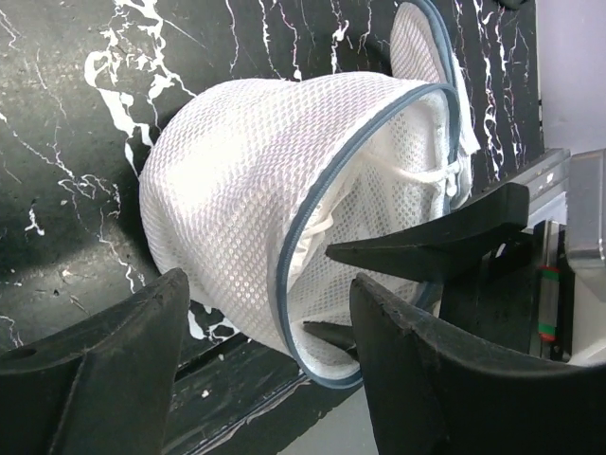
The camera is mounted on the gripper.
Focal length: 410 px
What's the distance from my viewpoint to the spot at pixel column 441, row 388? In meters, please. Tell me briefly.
The camera sees the spot at pixel column 441, row 388 at a depth of 0.072 m.

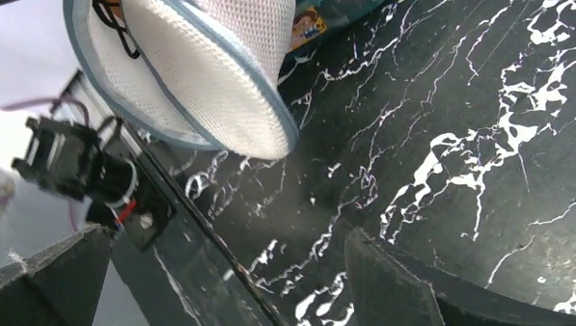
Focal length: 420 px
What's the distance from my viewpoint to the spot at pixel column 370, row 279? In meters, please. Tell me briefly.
The camera sees the spot at pixel column 370, row 279 at a depth of 0.121 m.

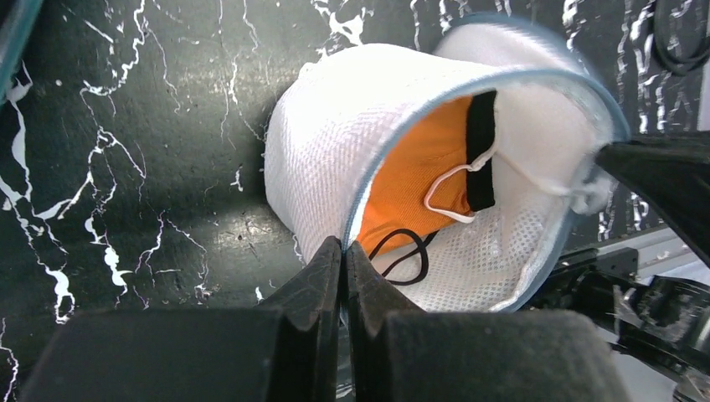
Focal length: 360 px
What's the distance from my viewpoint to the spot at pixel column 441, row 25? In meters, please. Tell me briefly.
The camera sees the spot at pixel column 441, row 25 at a depth of 0.316 m.

